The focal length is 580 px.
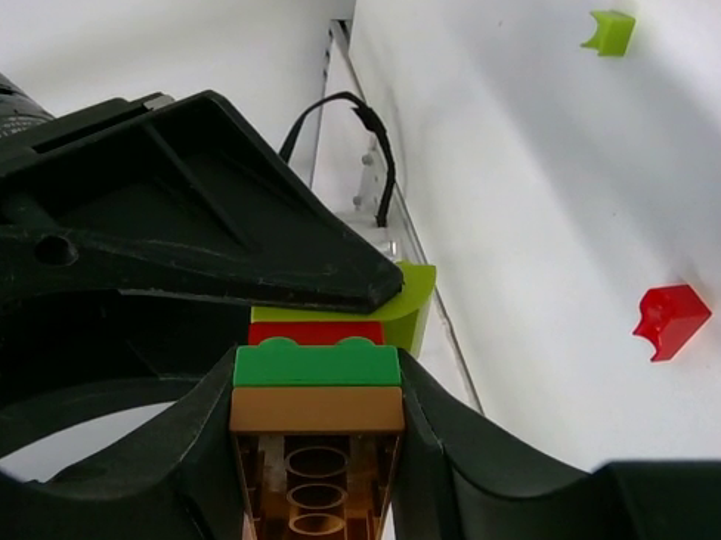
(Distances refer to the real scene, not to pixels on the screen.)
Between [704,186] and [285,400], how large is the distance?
197 millimetres

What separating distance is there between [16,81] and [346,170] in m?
0.440

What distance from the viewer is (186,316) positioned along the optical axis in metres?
0.180

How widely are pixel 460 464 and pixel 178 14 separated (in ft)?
2.453

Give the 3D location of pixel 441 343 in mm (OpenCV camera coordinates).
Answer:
(65, 59, 475)

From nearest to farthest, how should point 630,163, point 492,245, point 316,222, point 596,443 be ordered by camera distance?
point 316,222
point 630,163
point 596,443
point 492,245

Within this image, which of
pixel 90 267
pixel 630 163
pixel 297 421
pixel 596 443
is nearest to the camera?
pixel 297 421

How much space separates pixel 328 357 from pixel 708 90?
7.58 inches

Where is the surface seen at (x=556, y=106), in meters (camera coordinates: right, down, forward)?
(0.103, -0.086, 0.313)

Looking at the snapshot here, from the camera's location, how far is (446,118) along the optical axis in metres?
0.445

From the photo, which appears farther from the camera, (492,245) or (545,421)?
(492,245)

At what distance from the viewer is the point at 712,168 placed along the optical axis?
0.224 meters

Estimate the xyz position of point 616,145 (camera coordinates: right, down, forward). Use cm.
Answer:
(11.7, -5.7, 27.2)

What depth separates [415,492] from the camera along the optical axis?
0.096 metres

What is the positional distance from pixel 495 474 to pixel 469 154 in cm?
36.8

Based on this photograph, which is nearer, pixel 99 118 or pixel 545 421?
pixel 99 118

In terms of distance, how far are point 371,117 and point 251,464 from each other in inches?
18.33

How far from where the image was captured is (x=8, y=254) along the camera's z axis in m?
0.127

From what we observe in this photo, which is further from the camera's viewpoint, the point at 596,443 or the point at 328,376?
the point at 596,443

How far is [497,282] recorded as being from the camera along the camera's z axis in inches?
15.38

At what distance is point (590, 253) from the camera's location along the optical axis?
0.972ft

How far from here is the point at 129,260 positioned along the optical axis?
0.437 feet

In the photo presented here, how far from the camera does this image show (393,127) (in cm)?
56.4
